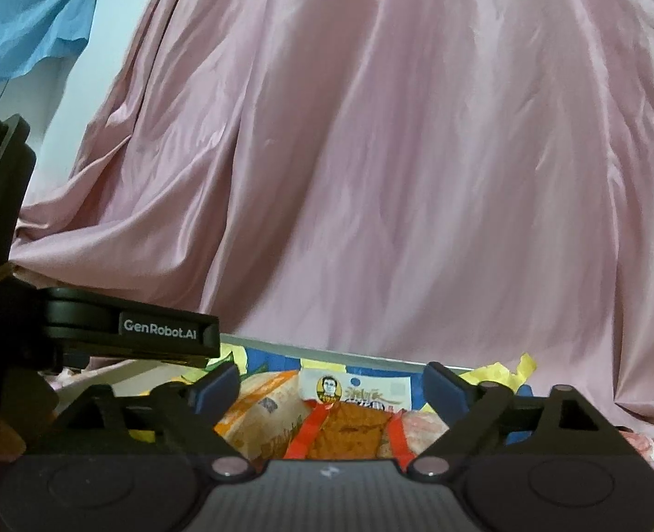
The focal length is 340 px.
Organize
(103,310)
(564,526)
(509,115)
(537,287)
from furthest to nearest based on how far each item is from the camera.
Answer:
(537,287), (509,115), (103,310), (564,526)

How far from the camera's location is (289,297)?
1.621ft

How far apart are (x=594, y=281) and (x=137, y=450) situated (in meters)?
0.522

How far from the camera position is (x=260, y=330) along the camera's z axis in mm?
493

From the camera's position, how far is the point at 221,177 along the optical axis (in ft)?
1.367

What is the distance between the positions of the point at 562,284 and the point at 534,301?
0.048 m

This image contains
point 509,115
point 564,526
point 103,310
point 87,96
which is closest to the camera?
point 564,526

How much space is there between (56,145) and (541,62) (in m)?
1.461

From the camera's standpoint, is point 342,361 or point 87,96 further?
point 87,96

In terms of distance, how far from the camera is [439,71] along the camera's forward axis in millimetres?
379

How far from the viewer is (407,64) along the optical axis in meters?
0.429

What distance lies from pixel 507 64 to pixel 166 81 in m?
0.502

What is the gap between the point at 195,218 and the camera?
0.408 meters

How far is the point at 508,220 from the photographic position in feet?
1.222

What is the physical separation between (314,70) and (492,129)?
260 millimetres

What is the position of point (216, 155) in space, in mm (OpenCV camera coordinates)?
(-145, -147, 419)

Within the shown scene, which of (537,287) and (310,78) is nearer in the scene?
(537,287)

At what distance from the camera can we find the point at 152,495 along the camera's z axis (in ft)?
0.135

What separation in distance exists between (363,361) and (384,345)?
0.096 meters

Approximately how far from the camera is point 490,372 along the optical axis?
28.8 centimetres

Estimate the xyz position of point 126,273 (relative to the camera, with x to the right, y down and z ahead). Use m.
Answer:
(-0.247, 0.006, 0.370)

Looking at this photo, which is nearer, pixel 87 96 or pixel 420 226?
pixel 420 226

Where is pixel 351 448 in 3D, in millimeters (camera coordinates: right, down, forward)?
(13, 95, 162)
